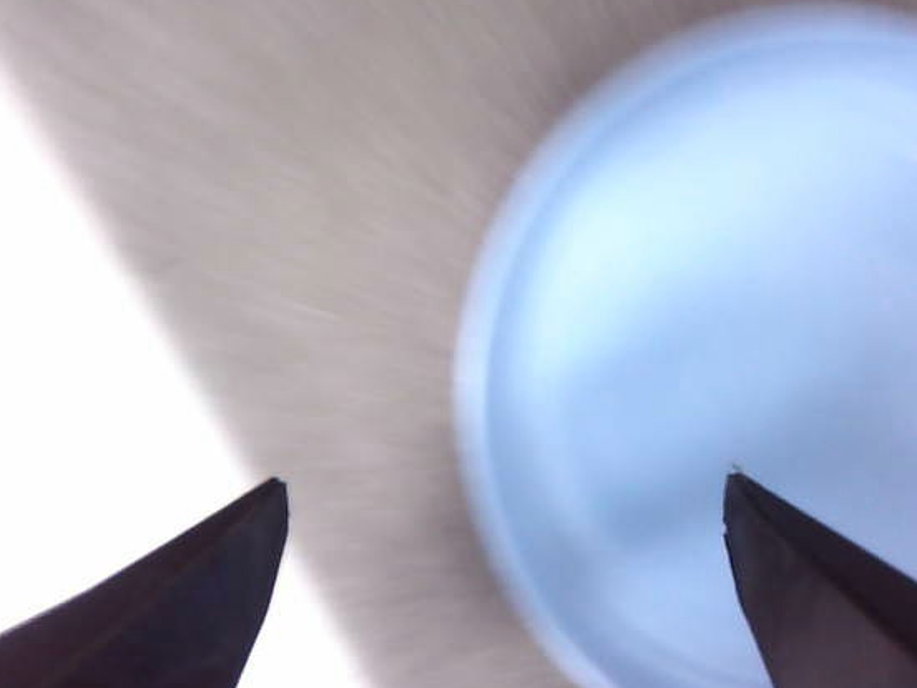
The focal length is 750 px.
Along the tool axis, the blue plate at (x=750, y=266) sits beyond the tool tip by 9.9 centimetres.
Getting the TCP in line with the blue plate at (x=750, y=266) takes 6.8 centimetres right and 1.0 centimetres up.
